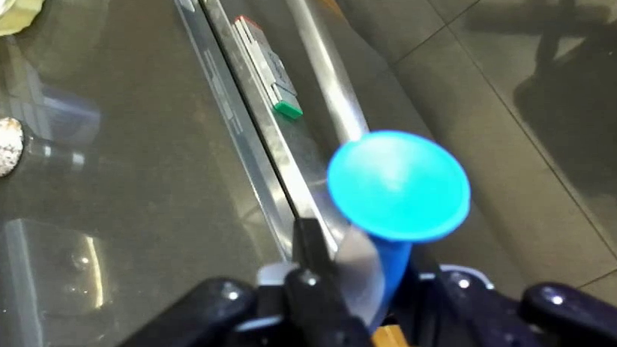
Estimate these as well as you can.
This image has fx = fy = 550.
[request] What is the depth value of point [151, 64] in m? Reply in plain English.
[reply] It's 0.439 m away.
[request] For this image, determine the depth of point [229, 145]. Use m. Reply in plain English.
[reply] It's 0.376 m away.
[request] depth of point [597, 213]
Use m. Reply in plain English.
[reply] 1.052 m, roughly.
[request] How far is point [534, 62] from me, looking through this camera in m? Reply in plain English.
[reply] It's roughly 1.167 m from the lens.
